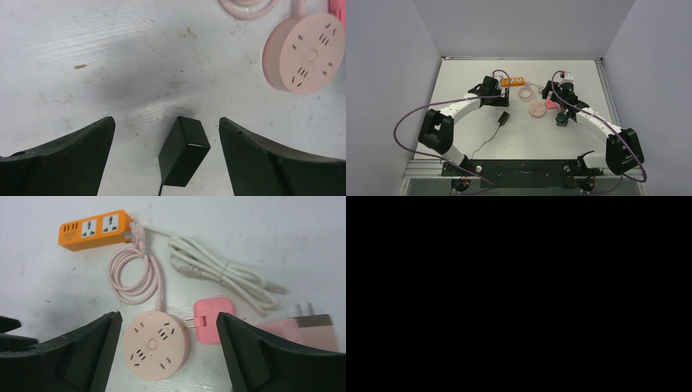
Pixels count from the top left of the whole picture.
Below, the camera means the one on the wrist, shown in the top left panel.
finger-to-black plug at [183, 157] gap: 55 millimeters.
